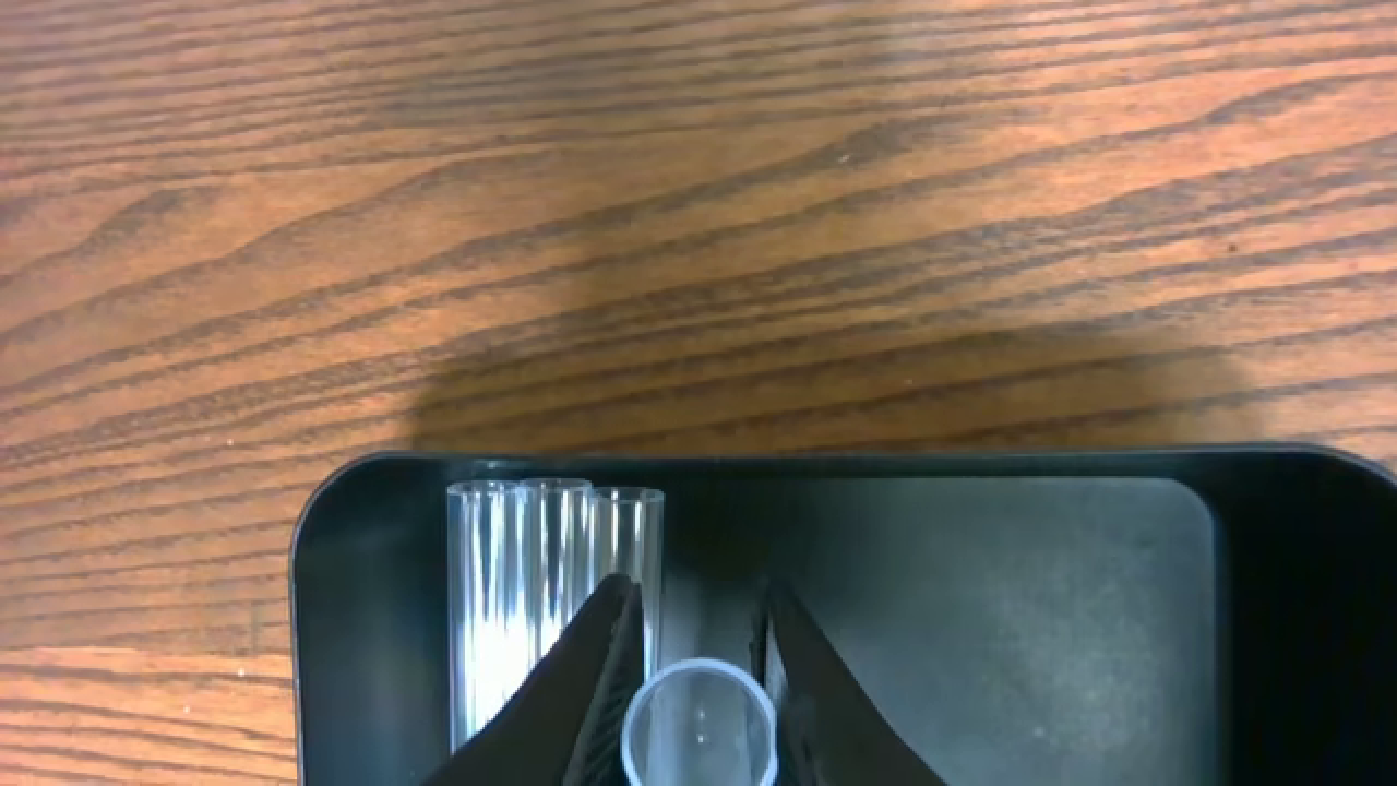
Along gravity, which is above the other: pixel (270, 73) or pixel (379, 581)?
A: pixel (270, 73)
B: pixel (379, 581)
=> B
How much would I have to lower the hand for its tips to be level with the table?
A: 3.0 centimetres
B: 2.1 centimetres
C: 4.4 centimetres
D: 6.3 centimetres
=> D
